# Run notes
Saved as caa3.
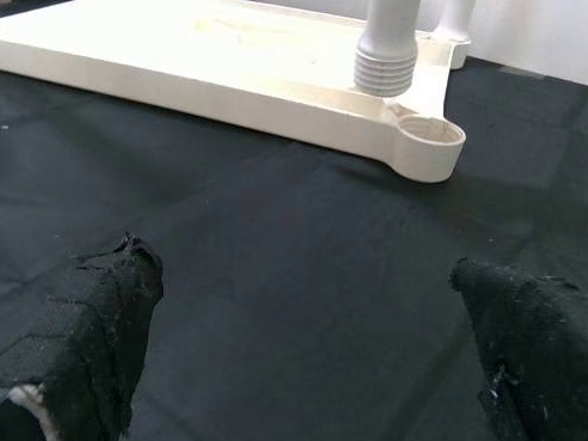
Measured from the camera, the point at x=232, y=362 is 21.4 cm away.
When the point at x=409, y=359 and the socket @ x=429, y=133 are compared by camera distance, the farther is the socket @ x=429, y=133.
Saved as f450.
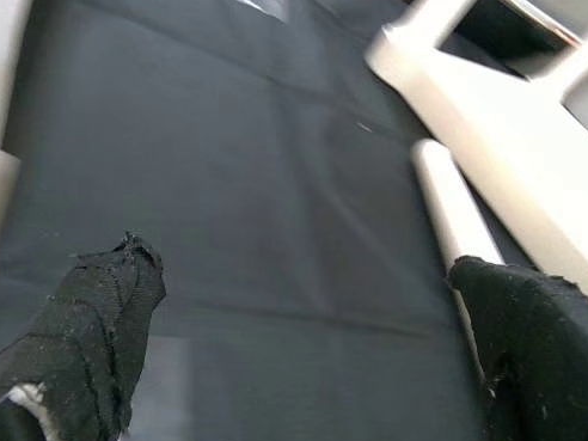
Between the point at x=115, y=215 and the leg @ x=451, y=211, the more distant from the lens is the leg @ x=451, y=211.
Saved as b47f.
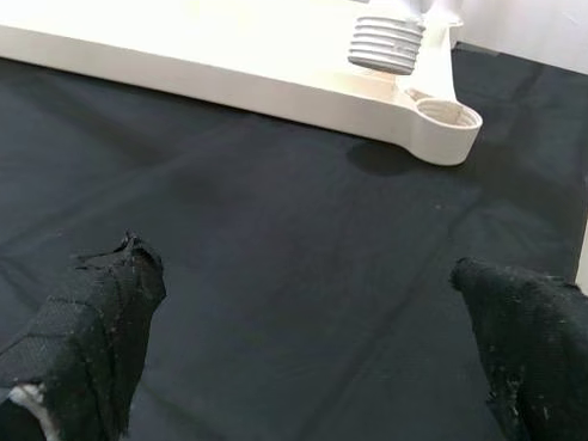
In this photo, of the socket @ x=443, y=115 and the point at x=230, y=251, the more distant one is the socket @ x=443, y=115.
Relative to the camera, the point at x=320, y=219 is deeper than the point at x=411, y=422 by 10.8 cm.
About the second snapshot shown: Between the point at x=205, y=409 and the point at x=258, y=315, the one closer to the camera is the point at x=205, y=409.
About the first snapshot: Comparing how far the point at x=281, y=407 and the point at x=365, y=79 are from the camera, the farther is the point at x=365, y=79.
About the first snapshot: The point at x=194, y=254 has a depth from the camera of 27.3 cm.
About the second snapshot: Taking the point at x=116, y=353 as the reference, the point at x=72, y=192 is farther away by 13.3 cm.
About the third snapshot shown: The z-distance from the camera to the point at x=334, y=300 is 25.2 cm.
